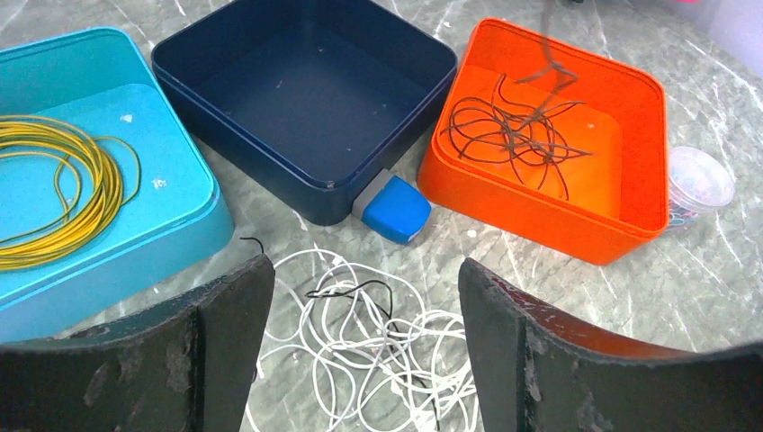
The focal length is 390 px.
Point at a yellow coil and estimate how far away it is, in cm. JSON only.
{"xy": [43, 137], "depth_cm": 28.9}
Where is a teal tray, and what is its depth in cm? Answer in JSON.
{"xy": [77, 80], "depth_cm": 30.8}
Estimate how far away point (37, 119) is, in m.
0.30
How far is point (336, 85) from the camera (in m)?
0.37
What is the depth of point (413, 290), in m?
0.27
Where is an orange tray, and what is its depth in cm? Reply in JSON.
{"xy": [595, 225], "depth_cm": 28.1}
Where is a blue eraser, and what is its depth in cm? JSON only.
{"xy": [390, 206], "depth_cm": 29.5}
